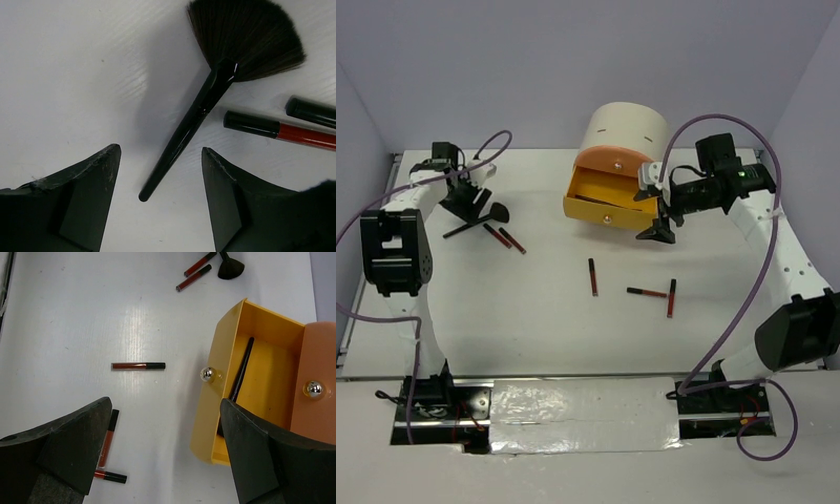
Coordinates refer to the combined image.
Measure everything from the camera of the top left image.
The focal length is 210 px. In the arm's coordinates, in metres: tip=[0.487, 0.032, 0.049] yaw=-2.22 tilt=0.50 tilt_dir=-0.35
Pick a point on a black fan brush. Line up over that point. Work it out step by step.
Black fan brush: at (210, 94)
Where the gripper would land: (166, 134)
Gap right in the picture ≈ 0.033 m
Gap up in the picture ≈ 0.039 m
Picture right, in the arm's axes = (cos(yaw), sin(yaw)) = (cos(-2.22), sin(-2.22)) = (-0.605, -0.797)
Picture up, in the arm's axes = (-sin(yaw), cos(yaw)) = (0.797, -0.605)
Move = gap right * picture right + gap up * picture up = 0.033 * (-0.605, -0.797) + 0.039 * (0.797, -0.605) = (0.011, -0.050) m
Target = tip + move = (0.487, 0.032) + (0.011, -0.050) = (0.498, -0.018) m
Length of the move = sqrt(0.011^2 + (-0.050)^2) = 0.051 m
Lined up before the move (within 0.02 m)? 0.051 >= 0.02, so no
